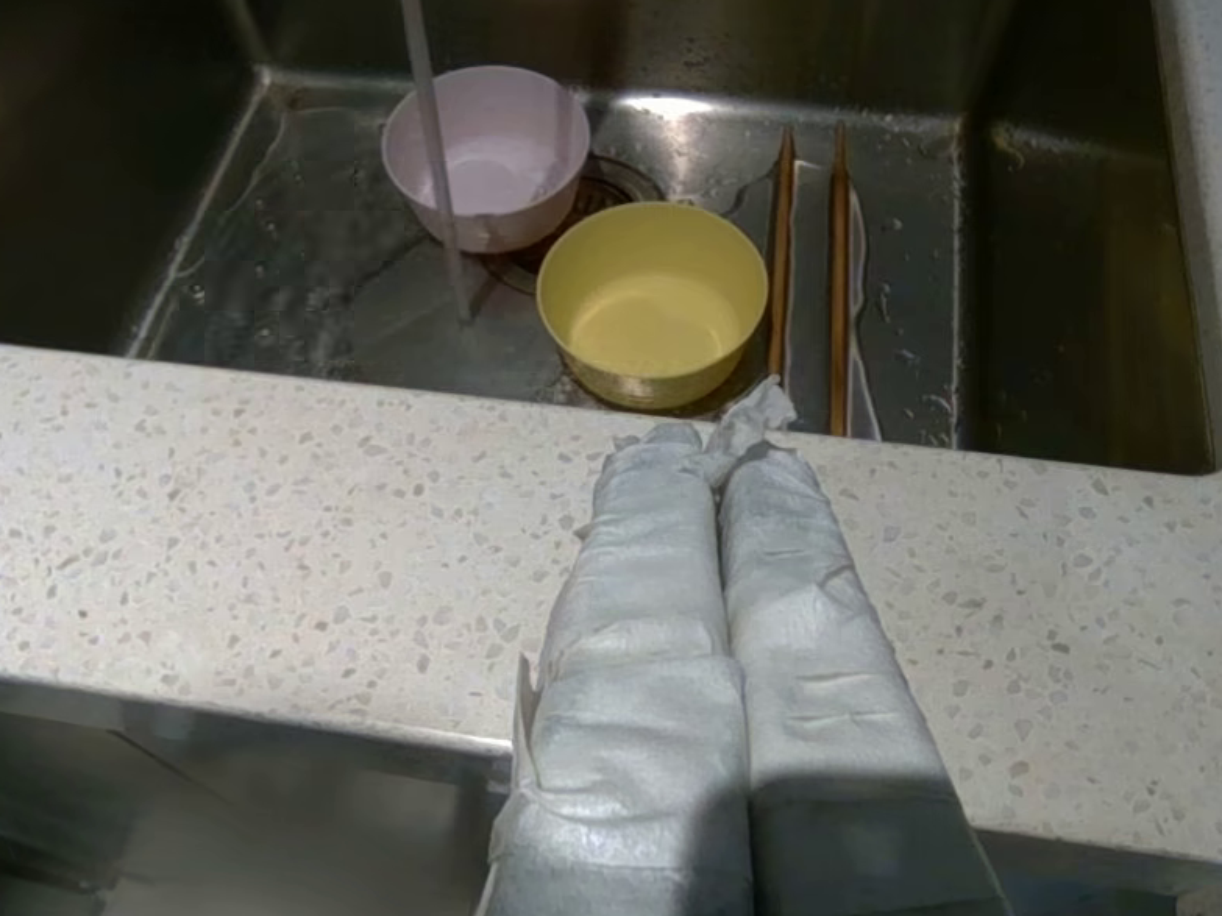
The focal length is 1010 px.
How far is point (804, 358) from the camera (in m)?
0.554
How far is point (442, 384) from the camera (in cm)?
58.1
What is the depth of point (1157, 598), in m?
0.253
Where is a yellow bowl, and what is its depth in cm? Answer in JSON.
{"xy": [648, 286], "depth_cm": 58.0}
